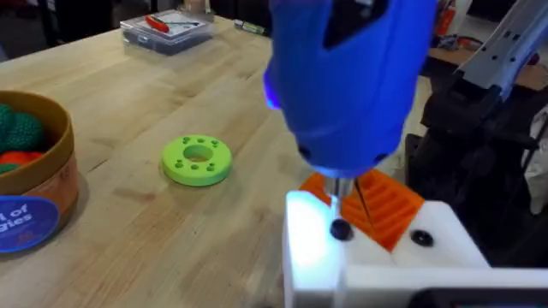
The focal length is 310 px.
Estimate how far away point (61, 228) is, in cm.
30.6
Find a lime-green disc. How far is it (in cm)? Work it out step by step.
Pixel: (197, 156)
Opposite edges: (162, 160), (231, 160)
Span in pixels = 231 - 162 = 69 px
Physical span ≈ 8.5 cm
Distance = focal length × physical span / span in pixels = 310 × 8.5 / 69 = 38.2 cm
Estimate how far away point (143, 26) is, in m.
0.686
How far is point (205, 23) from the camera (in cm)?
78.3
